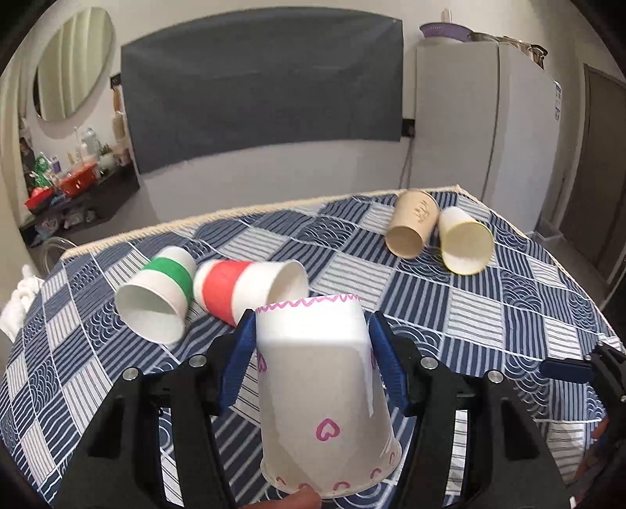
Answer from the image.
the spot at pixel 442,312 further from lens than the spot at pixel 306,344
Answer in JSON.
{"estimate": true}
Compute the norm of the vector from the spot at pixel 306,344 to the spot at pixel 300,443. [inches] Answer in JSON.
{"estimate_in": 1.7}
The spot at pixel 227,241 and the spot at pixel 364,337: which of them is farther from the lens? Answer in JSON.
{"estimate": "spot at pixel 227,241"}
